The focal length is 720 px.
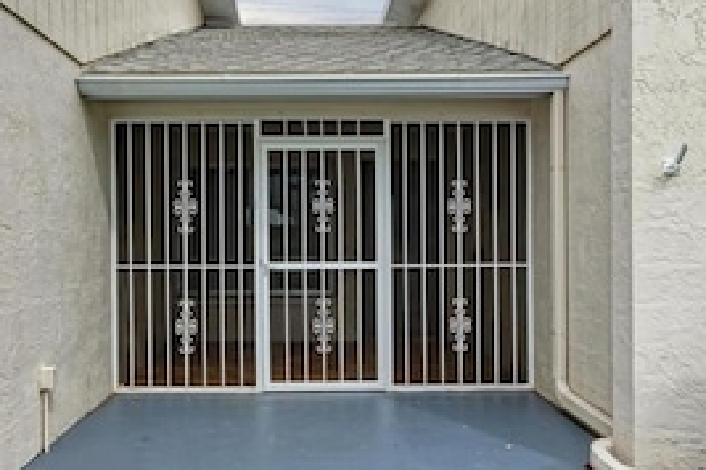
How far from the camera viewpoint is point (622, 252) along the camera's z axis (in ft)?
14.9

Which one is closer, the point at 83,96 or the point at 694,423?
the point at 694,423

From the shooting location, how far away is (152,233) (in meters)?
7.14

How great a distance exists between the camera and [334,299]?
7812 mm

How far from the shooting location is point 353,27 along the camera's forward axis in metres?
9.96

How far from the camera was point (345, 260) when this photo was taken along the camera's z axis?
7.15m

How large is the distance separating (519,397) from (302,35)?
5190 millimetres

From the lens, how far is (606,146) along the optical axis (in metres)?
5.19

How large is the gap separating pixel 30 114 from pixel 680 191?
171 inches

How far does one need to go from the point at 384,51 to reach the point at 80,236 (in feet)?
12.1

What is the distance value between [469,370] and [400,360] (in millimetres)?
764

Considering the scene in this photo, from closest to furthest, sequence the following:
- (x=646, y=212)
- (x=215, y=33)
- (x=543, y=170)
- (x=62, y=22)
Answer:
(x=646, y=212) < (x=62, y=22) < (x=543, y=170) < (x=215, y=33)

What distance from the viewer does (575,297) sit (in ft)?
19.4

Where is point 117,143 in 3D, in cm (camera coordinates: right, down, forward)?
(-237, -91, 705)

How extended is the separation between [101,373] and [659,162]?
4.98 metres

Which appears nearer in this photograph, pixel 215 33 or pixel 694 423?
pixel 694 423

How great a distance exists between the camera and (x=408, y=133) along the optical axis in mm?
7314

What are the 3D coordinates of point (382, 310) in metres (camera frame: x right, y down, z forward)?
(0.26, 0.73, 6.93)

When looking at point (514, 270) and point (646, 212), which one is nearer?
point (646, 212)

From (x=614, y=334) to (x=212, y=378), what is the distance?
410cm

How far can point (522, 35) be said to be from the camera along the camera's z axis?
23.5ft

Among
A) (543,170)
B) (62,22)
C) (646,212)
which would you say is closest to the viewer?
(646,212)

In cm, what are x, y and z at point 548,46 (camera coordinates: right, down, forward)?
(170, -166, 639)
